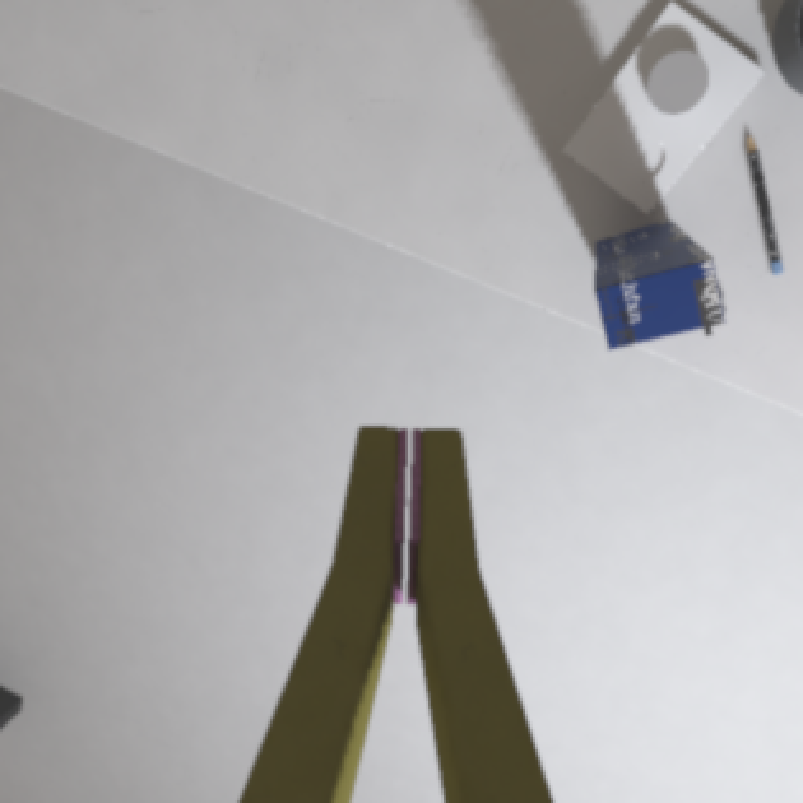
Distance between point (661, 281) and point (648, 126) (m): 0.251 m
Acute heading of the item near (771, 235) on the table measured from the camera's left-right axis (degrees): 69°
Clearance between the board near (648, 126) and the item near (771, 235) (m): 0.021 m
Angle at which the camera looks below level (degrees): 66°
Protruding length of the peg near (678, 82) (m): 0.014 m
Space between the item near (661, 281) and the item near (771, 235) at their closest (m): 0.067 m
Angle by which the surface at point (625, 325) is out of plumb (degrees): 90°
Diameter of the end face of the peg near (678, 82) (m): 0.045 m
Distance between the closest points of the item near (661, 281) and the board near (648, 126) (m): 0.010 m
